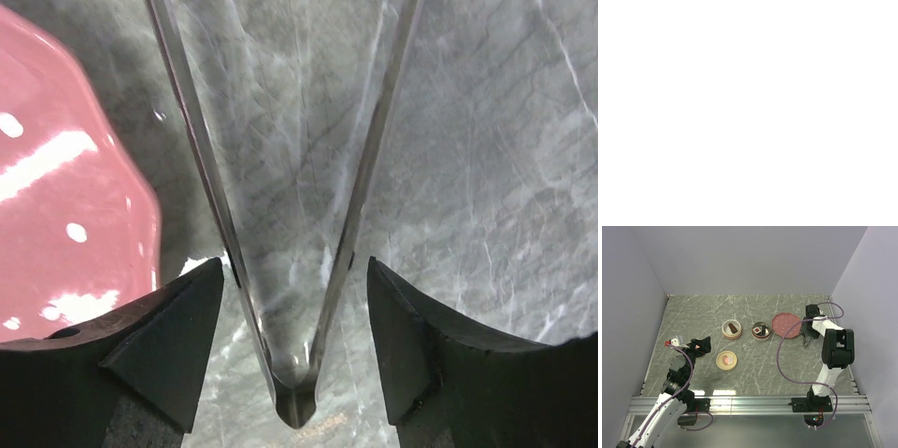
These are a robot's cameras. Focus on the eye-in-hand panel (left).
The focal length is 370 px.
How far does the camera sit from the surface at (329, 390)? Don't use digits.
Answer: Two hundred millimetres
Work out how far the pink plate seen at (65, 206) is from the camera's viewpoint. Don't use digits.
Answer: One hundred thirty-eight millimetres
Out of the surface at (204, 348) and the worktop seen at (486, 187), which one is the farther away?
Answer: The worktop seen at (486, 187)
